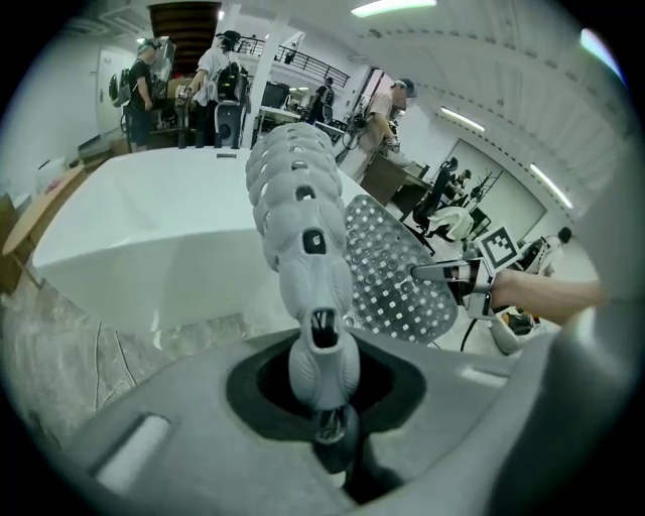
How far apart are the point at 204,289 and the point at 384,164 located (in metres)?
1.822

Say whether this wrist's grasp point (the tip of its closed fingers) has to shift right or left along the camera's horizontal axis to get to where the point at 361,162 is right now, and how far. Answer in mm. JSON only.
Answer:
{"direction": "right", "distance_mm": 424}

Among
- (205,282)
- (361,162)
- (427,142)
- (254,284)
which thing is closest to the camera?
(205,282)

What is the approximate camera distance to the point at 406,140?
4.655 m

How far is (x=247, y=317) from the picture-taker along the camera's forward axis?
679mm

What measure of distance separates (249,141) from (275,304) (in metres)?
3.085

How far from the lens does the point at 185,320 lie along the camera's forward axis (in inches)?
20.31

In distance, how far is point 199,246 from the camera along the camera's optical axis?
0.309 m

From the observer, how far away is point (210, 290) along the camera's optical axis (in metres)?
0.455

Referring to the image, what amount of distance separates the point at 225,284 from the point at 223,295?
0.084 m

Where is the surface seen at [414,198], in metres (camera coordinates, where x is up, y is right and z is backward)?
(0.774, 1.288, -1.849)

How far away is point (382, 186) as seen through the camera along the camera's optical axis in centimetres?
152.5

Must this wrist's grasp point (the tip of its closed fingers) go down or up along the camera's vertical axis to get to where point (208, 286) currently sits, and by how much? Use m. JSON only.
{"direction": "down", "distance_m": 0.057}

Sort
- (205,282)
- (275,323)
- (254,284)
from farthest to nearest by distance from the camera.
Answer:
(275,323) → (254,284) → (205,282)

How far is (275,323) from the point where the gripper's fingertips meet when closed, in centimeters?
70.6

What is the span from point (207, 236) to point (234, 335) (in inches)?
21.18

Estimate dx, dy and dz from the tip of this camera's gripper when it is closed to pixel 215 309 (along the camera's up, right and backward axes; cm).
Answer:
(-19.1, -47.0, -44.9)

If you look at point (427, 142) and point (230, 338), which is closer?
point (230, 338)

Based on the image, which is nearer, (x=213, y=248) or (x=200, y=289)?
(x=213, y=248)

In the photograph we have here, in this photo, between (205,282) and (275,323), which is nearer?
(205,282)

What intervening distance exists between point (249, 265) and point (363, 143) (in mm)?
1608

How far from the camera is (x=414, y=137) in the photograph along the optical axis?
4402mm

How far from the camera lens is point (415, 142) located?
4.477 m

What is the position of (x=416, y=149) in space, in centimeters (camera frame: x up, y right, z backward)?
(398.0, 362.2, -457.4)

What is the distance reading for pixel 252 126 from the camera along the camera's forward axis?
213.7 centimetres

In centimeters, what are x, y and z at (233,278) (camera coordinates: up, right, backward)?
(-8.4, -29.7, -46.6)

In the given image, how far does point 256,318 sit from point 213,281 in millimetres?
350
